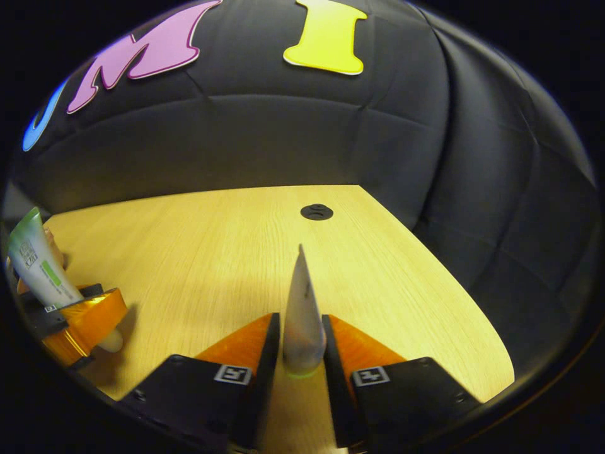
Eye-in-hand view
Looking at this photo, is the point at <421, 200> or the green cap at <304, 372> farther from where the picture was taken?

point at <421, 200>

